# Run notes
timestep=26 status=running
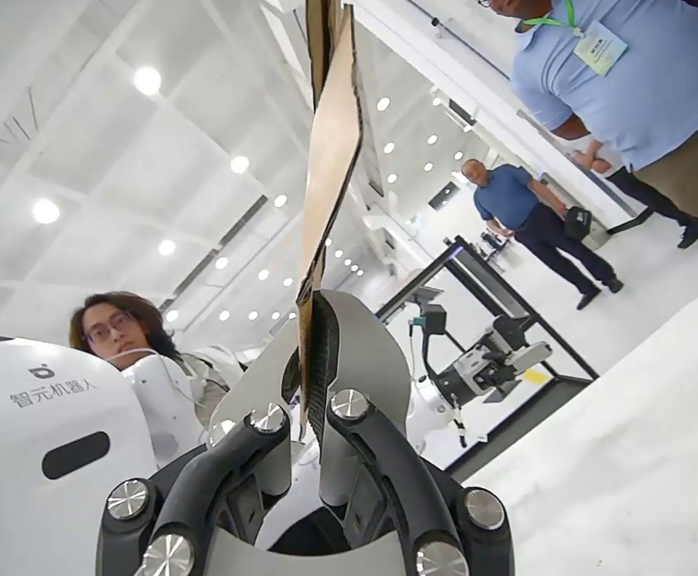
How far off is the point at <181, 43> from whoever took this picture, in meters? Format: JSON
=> {"answer_m": 3.3}
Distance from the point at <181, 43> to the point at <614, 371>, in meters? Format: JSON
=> {"answer_m": 4.1}
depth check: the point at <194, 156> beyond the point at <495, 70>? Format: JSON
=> {"answer": true}
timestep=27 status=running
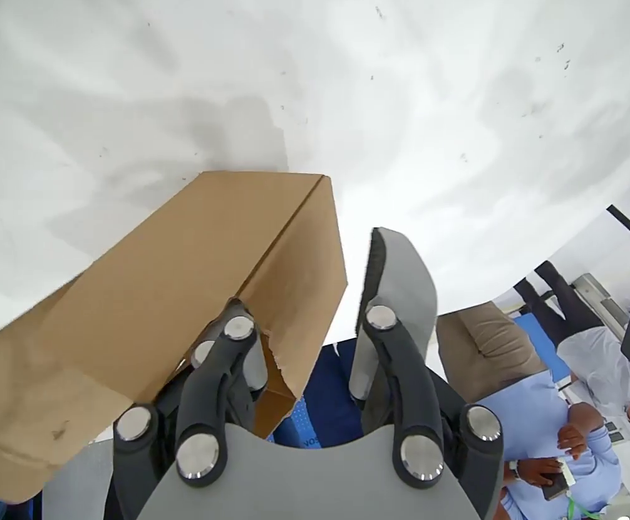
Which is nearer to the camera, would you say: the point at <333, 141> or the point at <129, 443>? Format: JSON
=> {"answer": "point at <129, 443>"}
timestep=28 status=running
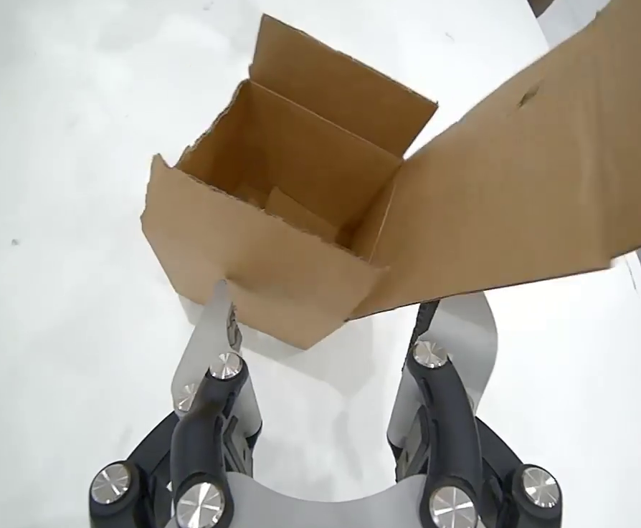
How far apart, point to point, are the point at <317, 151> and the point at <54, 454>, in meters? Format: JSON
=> {"answer_m": 0.2}
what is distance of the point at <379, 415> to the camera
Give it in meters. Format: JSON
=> {"answer_m": 0.2}
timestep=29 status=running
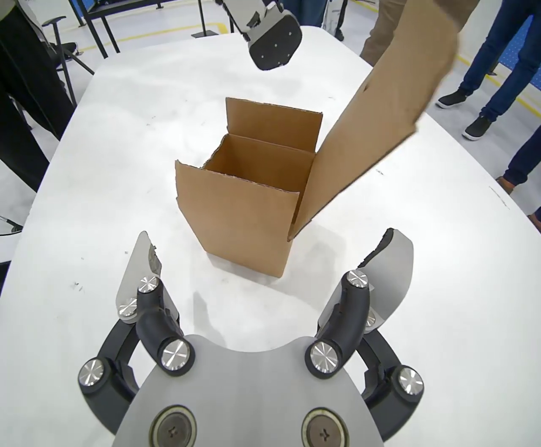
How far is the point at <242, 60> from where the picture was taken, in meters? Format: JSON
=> {"answer_m": 0.4}
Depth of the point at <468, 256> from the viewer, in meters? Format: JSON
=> {"answer_m": 0.2}
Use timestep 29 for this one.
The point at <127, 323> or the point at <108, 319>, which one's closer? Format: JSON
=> {"answer": "point at <127, 323>"}
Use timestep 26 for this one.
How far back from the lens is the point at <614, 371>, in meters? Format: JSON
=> {"answer_m": 0.7}
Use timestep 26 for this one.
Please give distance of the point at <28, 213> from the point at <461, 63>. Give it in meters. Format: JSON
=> {"answer_m": 4.0}
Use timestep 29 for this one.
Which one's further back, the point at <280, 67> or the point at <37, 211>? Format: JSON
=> {"answer": "point at <280, 67>"}
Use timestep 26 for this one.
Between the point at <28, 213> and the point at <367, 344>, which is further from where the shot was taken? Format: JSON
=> {"answer": "point at <28, 213>"}
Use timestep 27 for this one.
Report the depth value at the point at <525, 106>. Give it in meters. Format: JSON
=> {"answer_m": 0.2}
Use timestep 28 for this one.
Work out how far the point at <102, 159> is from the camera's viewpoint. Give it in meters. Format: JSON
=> {"answer_m": 0.2}
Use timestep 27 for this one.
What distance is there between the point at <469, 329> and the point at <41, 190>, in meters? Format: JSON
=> {"answer_m": 1.3}
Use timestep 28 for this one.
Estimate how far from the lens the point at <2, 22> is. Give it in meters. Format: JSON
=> {"answer_m": 0.2}
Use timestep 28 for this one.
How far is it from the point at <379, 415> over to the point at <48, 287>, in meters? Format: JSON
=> {"answer_m": 0.2}
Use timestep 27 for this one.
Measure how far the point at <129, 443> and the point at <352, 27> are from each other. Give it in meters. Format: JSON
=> {"answer_m": 0.2}
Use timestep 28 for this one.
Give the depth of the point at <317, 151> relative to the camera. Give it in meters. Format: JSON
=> {"answer_m": 0.2}
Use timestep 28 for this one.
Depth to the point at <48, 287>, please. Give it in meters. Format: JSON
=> {"answer_m": 0.2}
